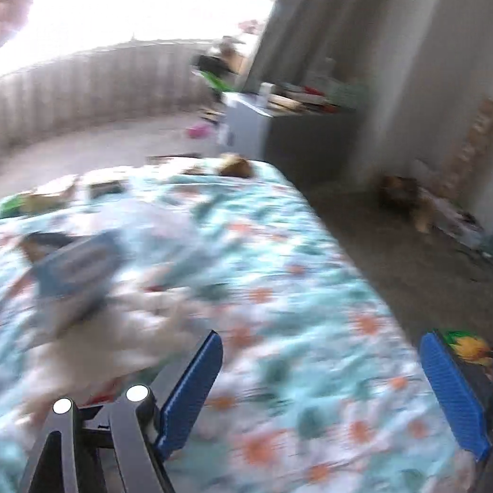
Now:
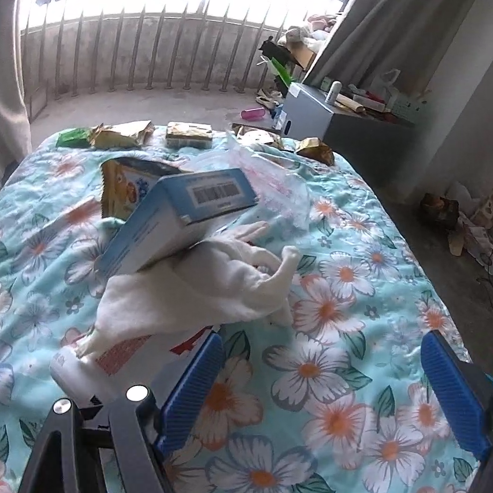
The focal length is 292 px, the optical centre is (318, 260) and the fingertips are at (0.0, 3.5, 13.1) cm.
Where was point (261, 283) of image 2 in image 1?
[157, 330]
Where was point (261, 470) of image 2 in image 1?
out of view
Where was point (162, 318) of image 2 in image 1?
[73, 378]
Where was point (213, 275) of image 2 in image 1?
[111, 331]
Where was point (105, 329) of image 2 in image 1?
[33, 394]
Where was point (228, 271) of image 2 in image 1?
[121, 326]
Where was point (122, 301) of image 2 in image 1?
[41, 370]
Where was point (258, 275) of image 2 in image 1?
[154, 322]
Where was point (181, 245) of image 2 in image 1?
[85, 307]
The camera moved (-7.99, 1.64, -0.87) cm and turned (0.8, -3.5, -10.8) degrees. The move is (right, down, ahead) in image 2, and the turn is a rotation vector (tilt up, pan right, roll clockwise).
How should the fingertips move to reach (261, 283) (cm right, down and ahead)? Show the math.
In image 1: (157, 330)
Lens distortion: too large to triangulate
Depth ≈ 20.2 cm
Right of the camera = (x − centre x) × depth / focal length = (261 − 318) × 20.2 / 292 = -3.9 cm
Down from the camera = (y − centre y) × depth / focal length = (283 − 260) × 20.2 / 292 = 1.6 cm
From the fingertips = (right, down, depth) − fingertips = (-3.9, 1.6, 20.2) − (0.0, 3.5, 13.1) = (-3.9, -1.9, 7.1) cm
Would the fingertips close on that exact spot? no
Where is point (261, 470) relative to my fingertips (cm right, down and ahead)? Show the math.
In image 1: out of view, so can't triangulate
Depth ≈ 15.9 cm
Right of the camera ≈ -3.9 cm
Down from the camera ≈ 14.4 cm
From the fingertips = (right, down, depth) − fingertips = (-3.9, 14.4, 15.9) − (0.0, 3.5, 13.1) = (-3.9, 10.9, 2.8) cm
Would the fingertips close on that exact spot? no
